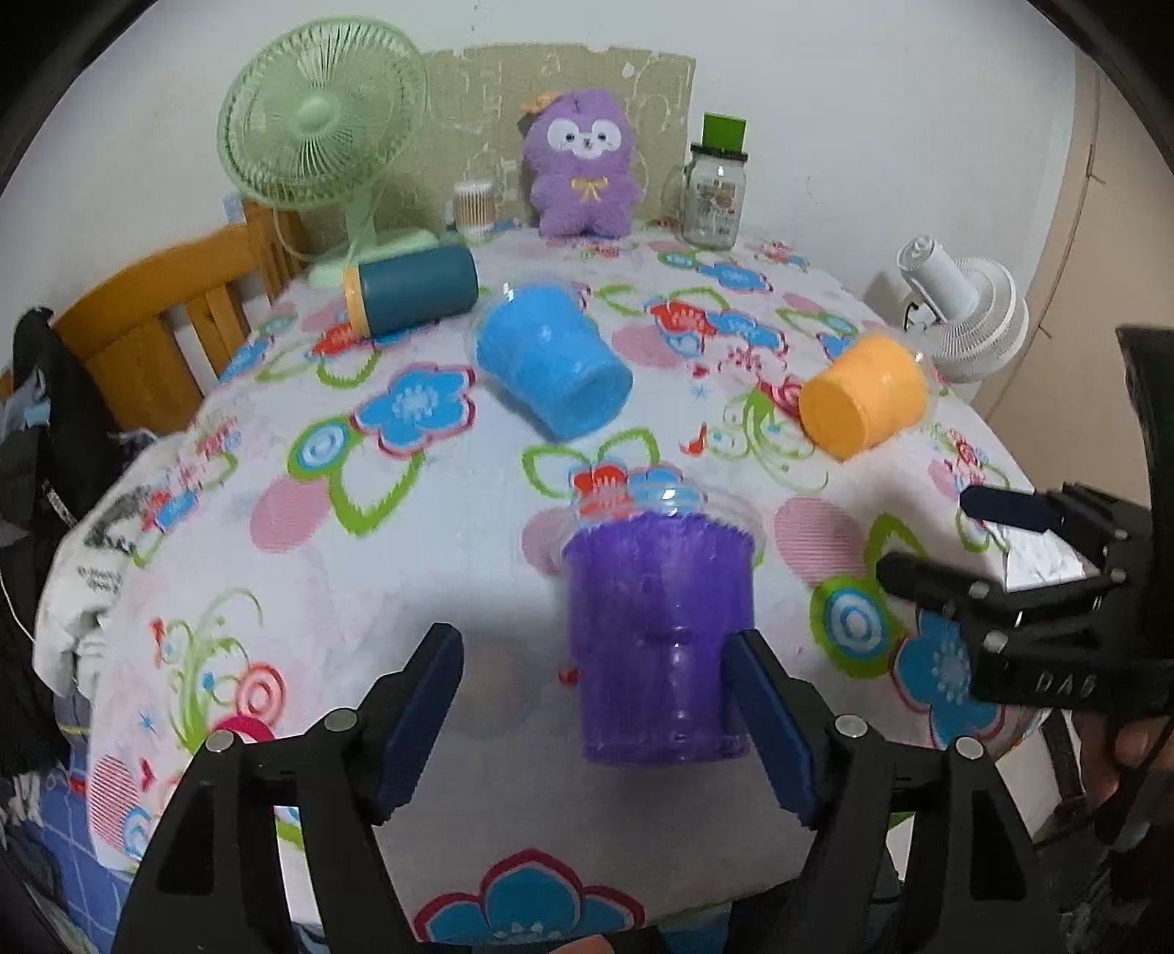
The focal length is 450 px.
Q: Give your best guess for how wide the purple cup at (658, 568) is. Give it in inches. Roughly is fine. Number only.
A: 2
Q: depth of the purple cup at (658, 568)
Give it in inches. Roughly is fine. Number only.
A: 5
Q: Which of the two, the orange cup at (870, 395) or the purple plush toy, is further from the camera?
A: purple plush toy
